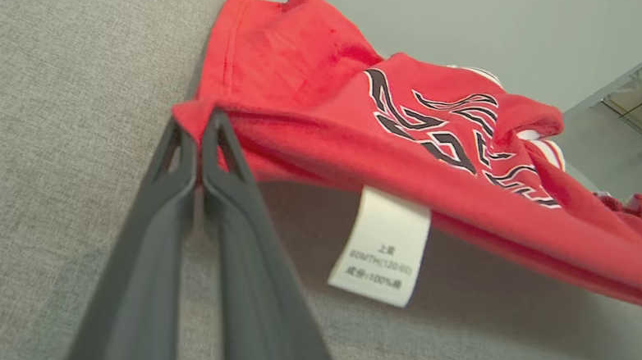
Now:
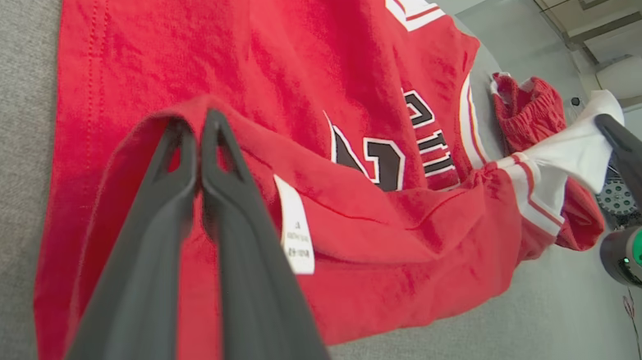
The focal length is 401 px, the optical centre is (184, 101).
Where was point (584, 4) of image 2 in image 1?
out of view
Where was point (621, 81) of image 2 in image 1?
out of view
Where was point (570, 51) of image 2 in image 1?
out of view
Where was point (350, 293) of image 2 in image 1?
out of view
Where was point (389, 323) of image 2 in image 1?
out of view
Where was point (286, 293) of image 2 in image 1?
on the gripper
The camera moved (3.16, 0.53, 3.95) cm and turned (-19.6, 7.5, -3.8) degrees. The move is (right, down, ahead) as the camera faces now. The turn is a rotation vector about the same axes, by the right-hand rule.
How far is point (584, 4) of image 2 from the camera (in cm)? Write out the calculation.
In image 1: out of view, so can't triangulate
Estimated depth ≈ 252.8 cm
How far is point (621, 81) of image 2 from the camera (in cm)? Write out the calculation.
In image 1: out of view, so can't triangulate
Estimated depth ≈ 282.2 cm
